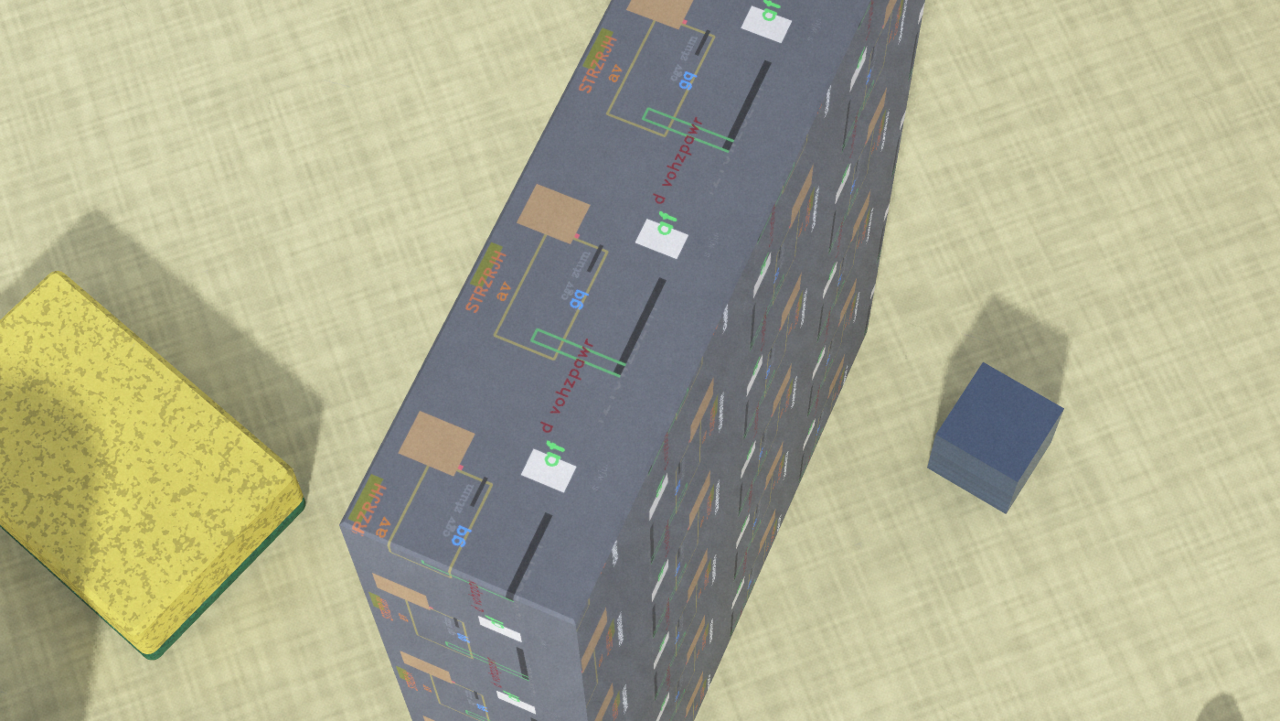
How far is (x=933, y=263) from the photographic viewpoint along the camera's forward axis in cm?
84.5

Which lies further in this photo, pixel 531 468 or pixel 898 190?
pixel 898 190

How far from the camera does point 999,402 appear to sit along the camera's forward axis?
792mm

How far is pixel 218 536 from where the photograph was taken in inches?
30.58

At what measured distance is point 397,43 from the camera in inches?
34.73

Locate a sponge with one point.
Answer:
(127, 469)

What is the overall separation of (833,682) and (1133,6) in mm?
274

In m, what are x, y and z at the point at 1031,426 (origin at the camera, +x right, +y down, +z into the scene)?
(0.125, 0.021, 0.789)

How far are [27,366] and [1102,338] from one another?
35.6 centimetres

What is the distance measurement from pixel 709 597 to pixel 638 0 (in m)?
0.21

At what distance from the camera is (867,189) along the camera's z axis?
0.68m

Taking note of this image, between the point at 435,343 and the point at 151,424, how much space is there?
30.1 cm

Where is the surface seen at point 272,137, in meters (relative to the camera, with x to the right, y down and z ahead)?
(-0.129, -0.078, 0.868)

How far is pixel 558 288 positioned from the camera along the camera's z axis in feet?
1.71

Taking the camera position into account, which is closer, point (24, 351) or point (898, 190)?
point (24, 351)

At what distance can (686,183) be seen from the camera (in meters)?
0.53

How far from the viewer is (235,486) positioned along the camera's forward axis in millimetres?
783

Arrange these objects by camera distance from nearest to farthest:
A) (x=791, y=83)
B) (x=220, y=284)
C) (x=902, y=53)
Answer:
(x=791, y=83)
(x=902, y=53)
(x=220, y=284)
